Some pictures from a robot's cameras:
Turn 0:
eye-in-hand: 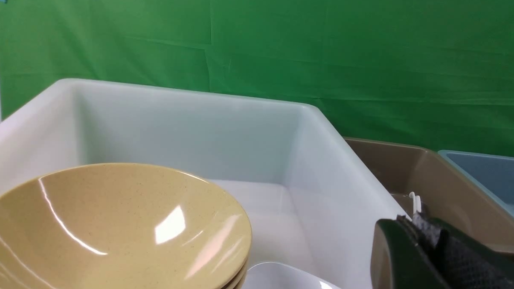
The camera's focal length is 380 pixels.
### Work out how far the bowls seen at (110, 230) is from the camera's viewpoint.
41 cm

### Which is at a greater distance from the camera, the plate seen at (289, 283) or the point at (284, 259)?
the point at (284, 259)

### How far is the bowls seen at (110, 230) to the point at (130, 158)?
25 cm

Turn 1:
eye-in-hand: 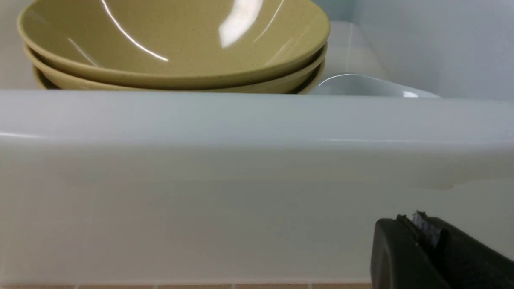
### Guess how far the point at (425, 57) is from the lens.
38 cm

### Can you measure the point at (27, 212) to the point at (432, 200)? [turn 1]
18 cm

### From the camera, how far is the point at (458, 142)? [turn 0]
74 cm

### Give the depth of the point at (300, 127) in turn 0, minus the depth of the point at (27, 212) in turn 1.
47 cm

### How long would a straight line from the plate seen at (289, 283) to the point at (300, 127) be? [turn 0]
30 cm

